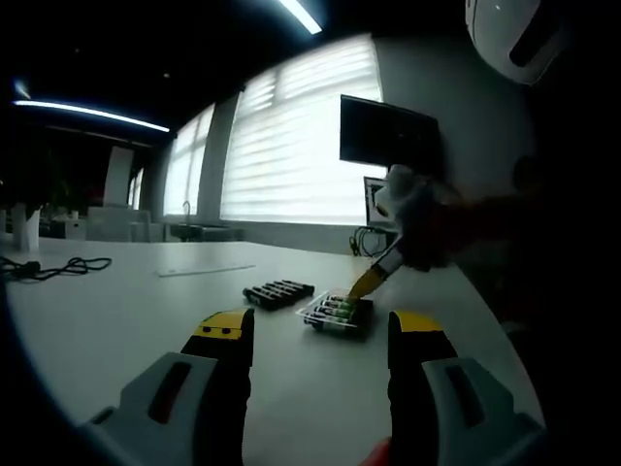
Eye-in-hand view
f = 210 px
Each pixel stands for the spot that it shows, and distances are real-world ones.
The vector from the spot at (x=470, y=173) to the spot at (x=479, y=153) has a length of 126mm.
The distance from the camera to the spot at (x=354, y=366) is 166mm.
The camera sees the spot at (x=461, y=115) at a depth of 765mm.
